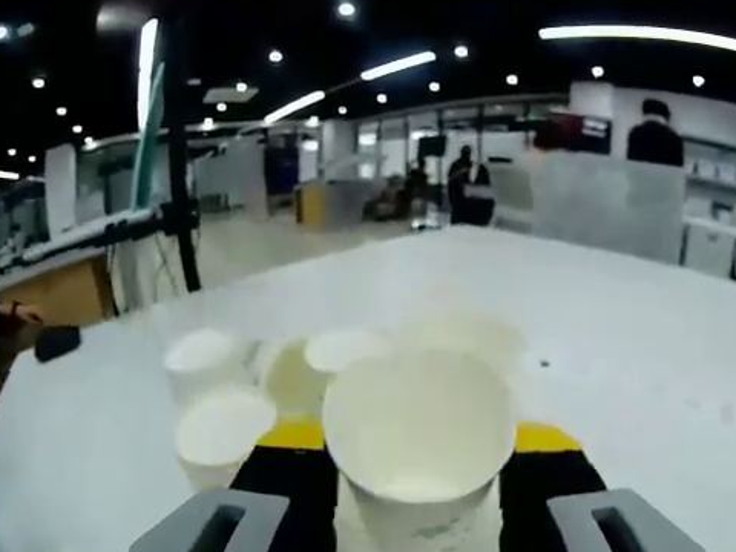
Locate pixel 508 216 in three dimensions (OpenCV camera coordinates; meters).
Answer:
(0.984, -0.425, 2.128)

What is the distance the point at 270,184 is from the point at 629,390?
234.01 inches

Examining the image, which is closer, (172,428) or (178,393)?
(178,393)

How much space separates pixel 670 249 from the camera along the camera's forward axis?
0.535 meters

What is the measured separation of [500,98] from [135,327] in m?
5.693

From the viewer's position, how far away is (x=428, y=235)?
0.867 meters

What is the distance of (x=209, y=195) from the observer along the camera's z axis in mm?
5547

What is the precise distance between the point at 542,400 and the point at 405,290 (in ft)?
0.934

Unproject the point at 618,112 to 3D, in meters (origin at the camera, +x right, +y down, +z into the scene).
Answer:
(3.485, -2.410, 3.187)

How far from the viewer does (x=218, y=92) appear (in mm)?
4459

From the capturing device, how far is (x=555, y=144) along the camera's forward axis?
1.995 m

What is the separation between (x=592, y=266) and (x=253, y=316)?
63.7 centimetres

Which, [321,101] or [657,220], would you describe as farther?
[321,101]

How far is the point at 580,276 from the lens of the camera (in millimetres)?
498

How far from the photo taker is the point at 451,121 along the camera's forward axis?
15.913 feet

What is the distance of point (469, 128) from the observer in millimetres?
4820

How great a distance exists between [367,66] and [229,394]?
5.203 meters

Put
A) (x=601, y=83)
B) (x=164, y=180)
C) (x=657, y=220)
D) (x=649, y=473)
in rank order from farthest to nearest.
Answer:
(x=164, y=180), (x=601, y=83), (x=657, y=220), (x=649, y=473)

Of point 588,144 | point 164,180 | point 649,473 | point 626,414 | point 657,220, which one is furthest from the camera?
point 164,180

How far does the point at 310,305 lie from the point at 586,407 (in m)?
0.355

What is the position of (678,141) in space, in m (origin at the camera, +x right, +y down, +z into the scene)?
(1.822, -0.841, 1.147)

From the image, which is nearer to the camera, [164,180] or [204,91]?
[204,91]

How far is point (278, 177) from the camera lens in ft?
17.976
